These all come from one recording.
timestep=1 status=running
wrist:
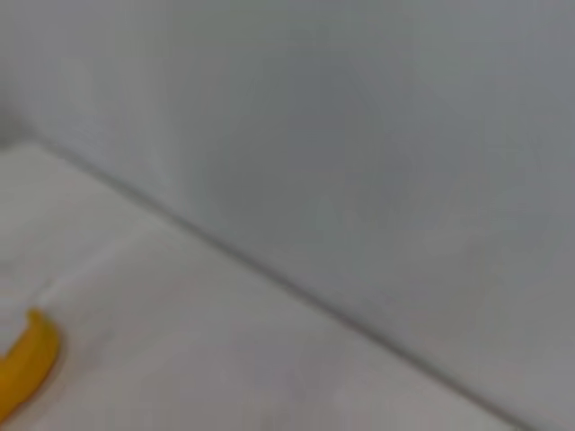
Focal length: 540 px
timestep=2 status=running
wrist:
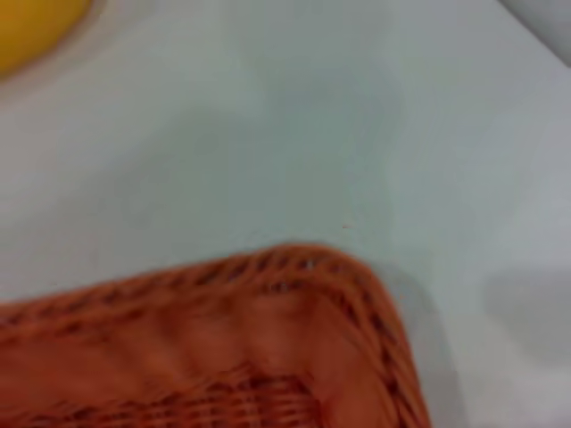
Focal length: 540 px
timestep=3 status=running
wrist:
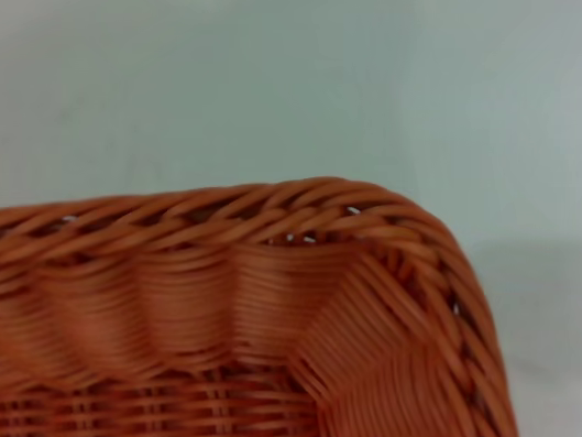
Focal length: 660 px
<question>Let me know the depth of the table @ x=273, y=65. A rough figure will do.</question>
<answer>27 cm.</answer>
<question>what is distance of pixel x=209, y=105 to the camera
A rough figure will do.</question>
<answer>26 cm.</answer>
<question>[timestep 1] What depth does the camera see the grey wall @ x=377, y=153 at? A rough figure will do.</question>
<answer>39 cm.</answer>
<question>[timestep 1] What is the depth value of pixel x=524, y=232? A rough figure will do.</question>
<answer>35 cm.</answer>
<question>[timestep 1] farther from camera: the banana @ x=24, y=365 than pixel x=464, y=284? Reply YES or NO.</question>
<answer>YES.</answer>
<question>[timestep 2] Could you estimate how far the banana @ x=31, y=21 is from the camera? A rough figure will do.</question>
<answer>33 cm.</answer>
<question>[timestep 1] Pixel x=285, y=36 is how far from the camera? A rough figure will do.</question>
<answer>39 cm.</answer>
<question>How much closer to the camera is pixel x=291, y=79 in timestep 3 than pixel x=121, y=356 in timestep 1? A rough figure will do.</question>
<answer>25 cm.</answer>
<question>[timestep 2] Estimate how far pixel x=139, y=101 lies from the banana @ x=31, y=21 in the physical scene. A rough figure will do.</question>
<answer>8 cm.</answer>
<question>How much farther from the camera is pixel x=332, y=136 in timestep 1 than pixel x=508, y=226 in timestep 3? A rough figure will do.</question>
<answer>15 cm.</answer>
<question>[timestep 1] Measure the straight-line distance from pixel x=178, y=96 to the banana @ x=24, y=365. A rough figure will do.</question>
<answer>28 cm.</answer>
